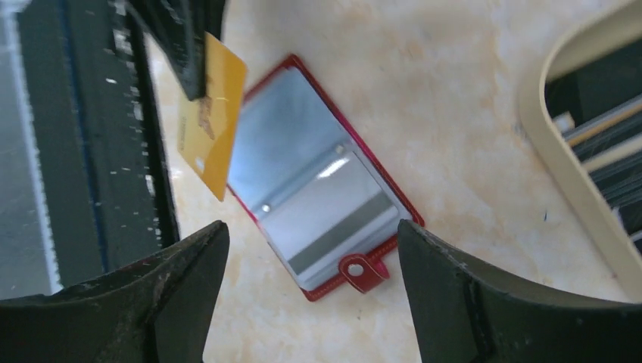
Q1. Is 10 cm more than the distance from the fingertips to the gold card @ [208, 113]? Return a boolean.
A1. true

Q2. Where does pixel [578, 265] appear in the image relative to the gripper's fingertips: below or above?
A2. In the image, pixel [578, 265] is below the gripper's fingertips.

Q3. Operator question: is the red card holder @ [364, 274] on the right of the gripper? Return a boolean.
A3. true

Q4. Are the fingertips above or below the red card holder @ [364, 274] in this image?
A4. In the image, the fingertips are above the red card holder @ [364, 274].

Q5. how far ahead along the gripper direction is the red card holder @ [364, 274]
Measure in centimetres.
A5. Around 1.0 cm forward.

